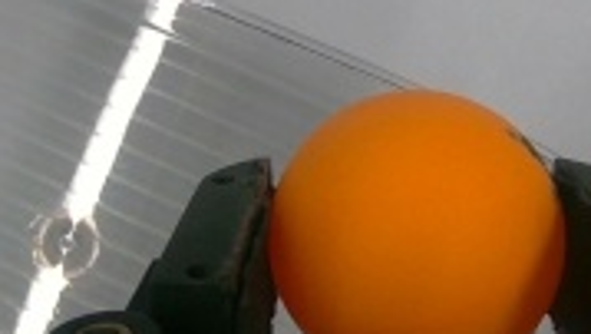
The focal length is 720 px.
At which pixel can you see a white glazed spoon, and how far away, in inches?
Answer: No white glazed spoon in view, so I can't say.
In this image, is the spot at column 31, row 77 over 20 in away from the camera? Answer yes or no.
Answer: No.
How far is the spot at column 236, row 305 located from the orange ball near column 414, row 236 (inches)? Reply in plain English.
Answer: Approximately 0.8 in.
